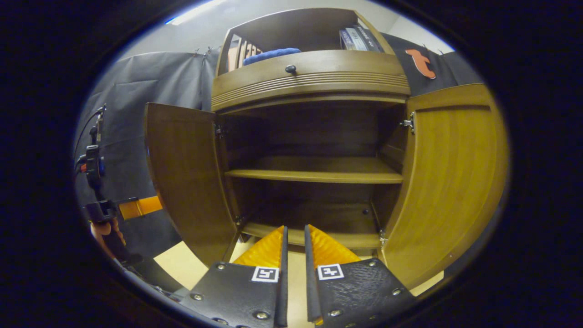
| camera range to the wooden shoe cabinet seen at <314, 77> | 27.2 centimeters. |
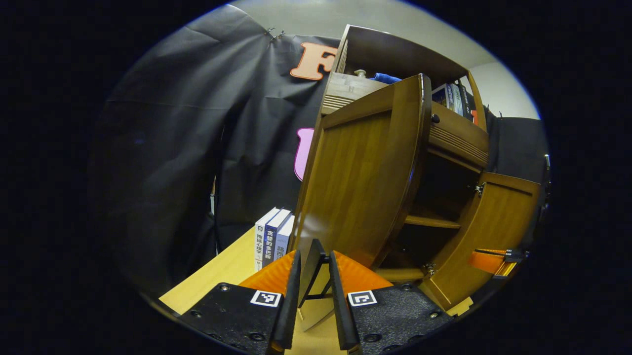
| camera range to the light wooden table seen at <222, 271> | 38.1 centimeters. |
